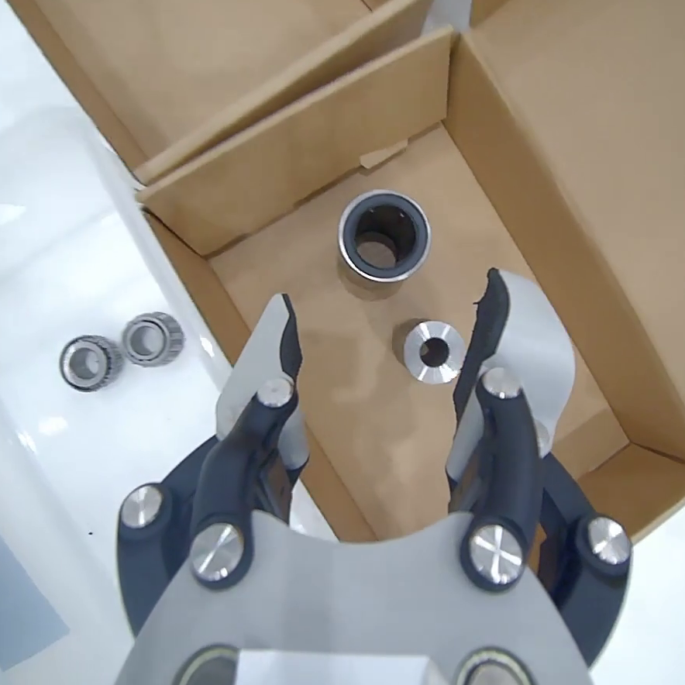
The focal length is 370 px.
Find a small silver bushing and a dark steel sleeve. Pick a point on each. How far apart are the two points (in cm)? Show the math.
Small silver bushing: at (437, 352), depth ≈ 22.2 cm
Dark steel sleeve: at (383, 233), depth ≈ 24.3 cm
Difference in the image plane ≈ 8.1 cm
Depth difference = 24.3 − 22.2 = 2.1 cm
Straight-line distance = √(difference in the image plane² + depth difference²) = √(8.1² + 2.1²) = 8.4 cm
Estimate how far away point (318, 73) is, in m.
0.21
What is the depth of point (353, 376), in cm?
26.2
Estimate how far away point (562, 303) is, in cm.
25.4
